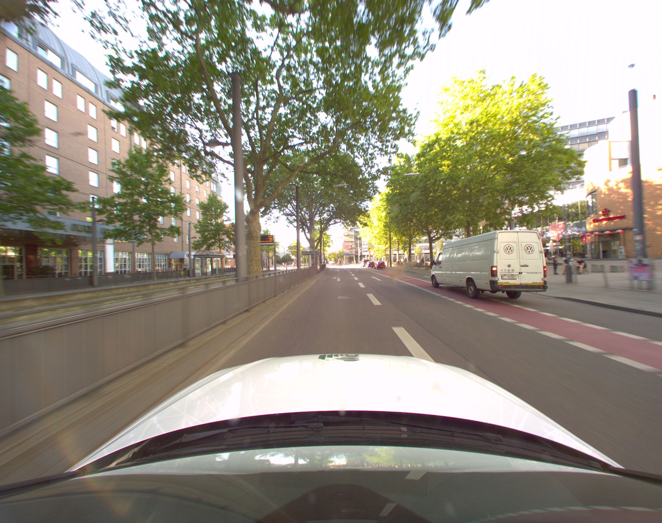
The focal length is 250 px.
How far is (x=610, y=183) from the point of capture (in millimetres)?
31517

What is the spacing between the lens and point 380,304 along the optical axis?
346 inches

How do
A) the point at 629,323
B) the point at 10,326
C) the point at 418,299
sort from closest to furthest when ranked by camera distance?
the point at 10,326 → the point at 629,323 → the point at 418,299

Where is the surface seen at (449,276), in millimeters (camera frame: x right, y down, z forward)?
(5586, 810, 12104)

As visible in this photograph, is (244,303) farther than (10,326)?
Yes

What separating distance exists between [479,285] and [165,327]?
10.1m

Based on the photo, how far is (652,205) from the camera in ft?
93.2

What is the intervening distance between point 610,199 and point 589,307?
36600 millimetres

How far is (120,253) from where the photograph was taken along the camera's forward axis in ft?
111

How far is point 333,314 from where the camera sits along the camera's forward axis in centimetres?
727

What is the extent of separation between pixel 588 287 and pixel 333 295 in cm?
1175

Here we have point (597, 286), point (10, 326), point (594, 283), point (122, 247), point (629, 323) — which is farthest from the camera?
point (122, 247)

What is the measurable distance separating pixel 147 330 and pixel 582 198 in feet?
194

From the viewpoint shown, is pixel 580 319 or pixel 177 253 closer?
pixel 580 319

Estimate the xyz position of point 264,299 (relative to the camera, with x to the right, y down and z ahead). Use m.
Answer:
(-2.33, 1.29, 8.14)

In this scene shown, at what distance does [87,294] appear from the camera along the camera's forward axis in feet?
44.8

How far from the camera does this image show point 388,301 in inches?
362

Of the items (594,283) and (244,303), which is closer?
(244,303)

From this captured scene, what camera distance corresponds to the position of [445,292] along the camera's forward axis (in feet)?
39.3

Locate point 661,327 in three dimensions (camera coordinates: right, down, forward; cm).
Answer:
(745, 152, 566)

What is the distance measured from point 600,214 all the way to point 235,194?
4605 centimetres

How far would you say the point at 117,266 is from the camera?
109ft

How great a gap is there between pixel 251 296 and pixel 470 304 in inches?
286
